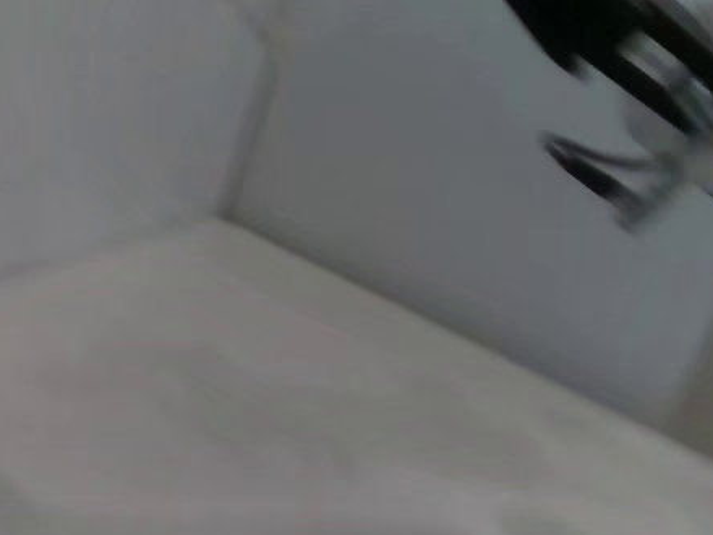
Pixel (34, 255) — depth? Around 590 millimeters.
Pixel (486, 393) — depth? Around 683 millimeters.
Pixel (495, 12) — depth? Around 727 millimeters.
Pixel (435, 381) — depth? Around 665 millimeters.
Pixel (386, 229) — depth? Around 792 millimeters.
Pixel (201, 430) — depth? Around 491 millimeters.
